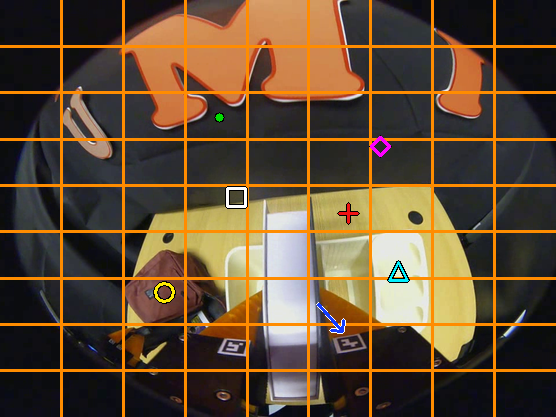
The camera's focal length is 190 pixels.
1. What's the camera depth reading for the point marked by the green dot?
26.8 centimeters
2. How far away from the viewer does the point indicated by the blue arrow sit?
7.3 centimeters
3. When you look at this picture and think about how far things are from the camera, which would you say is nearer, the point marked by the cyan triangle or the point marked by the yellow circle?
The point marked by the cyan triangle
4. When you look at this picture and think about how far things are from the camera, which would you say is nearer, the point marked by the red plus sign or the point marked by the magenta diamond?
The point marked by the magenta diamond
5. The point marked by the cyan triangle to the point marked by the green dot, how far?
42.2 centimeters
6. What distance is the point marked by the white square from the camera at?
54.0 centimeters
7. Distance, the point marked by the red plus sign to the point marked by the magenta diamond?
24.7 centimeters
